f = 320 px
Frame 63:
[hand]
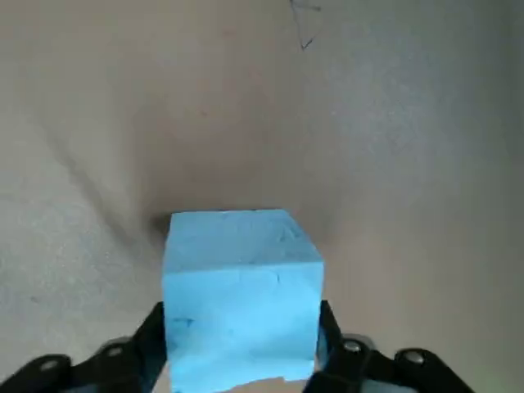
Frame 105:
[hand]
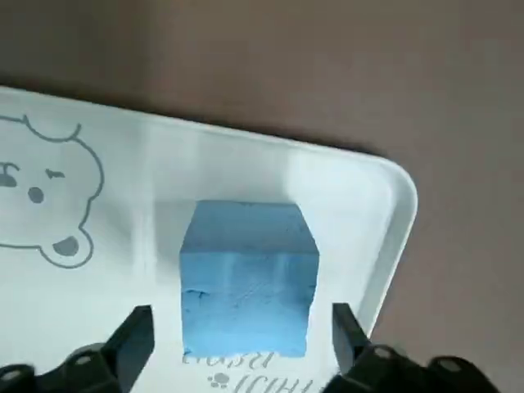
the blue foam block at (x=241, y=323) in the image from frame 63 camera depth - 116 millimetres
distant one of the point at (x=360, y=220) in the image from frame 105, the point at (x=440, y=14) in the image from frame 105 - the point at (x=360, y=220) in the image from frame 105
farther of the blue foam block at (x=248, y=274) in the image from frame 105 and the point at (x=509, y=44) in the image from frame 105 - the point at (x=509, y=44) in the image from frame 105
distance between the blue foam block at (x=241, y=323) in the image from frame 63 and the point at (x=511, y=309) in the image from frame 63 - 236 millimetres
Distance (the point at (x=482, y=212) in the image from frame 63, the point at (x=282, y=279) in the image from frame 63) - 168 millimetres
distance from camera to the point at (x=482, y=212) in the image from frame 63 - 208 millimetres
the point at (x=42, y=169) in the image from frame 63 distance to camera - 146 millimetres
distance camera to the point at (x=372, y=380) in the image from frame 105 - 87 millimetres
